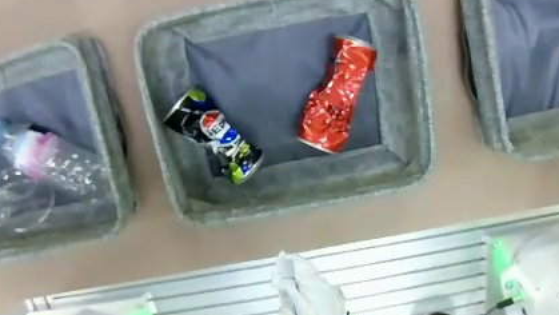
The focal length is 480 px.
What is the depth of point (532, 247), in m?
0.77
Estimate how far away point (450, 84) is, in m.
0.55
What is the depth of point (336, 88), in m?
0.49
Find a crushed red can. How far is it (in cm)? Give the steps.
Pixel: (336, 92)
Edges: (316, 149), (356, 41)
Size in pixels = sqrt((356 - 316)^2 + (149 - 41)^2) = 115 px
True size ≈ 12.2 cm
Depth = focal length * true size / size in pixels = 480 * 12.2 / 115 = 50.9 cm
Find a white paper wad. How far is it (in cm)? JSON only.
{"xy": [304, 303], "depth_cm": 13.1}
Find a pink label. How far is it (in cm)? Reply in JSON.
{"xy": [28, 147], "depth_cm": 49.2}
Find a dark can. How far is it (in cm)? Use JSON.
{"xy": [212, 134], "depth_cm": 50.5}
